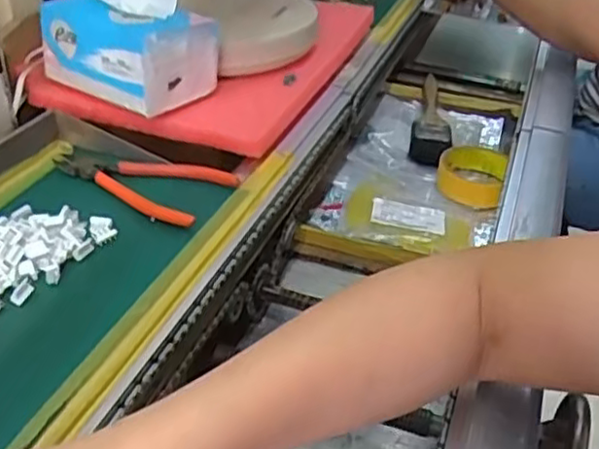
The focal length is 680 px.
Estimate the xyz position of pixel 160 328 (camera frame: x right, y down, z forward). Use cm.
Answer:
(-8.9, 6.7, 44.2)

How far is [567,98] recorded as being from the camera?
28.42 inches

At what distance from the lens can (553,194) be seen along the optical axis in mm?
573

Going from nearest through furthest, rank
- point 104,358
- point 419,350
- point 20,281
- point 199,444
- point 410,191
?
point 199,444 < point 419,350 < point 104,358 < point 20,281 < point 410,191

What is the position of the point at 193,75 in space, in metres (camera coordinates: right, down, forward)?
(-0.092, -0.130, 0.600)

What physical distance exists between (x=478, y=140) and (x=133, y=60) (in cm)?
44.4

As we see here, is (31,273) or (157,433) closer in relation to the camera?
(157,433)

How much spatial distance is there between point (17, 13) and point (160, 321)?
37.4 centimetres

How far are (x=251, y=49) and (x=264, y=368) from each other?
0.43 meters

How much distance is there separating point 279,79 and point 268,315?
0.23 m

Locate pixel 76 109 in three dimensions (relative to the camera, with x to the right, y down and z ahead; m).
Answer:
(-0.199, -0.103, 0.612)

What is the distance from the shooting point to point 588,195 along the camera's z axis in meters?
0.91

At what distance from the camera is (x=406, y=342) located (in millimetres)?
336

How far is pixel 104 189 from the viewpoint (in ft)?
1.79

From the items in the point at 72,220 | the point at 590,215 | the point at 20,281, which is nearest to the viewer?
the point at 20,281

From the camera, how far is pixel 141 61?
1.800ft

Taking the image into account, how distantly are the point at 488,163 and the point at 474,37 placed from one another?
272 millimetres

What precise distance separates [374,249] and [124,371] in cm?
30.6

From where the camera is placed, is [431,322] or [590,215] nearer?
[431,322]

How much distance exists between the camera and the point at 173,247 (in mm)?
511

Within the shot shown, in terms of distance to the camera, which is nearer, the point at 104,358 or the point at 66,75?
the point at 104,358

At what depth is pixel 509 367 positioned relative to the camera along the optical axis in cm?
35.3

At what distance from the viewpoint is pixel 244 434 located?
28.8 centimetres
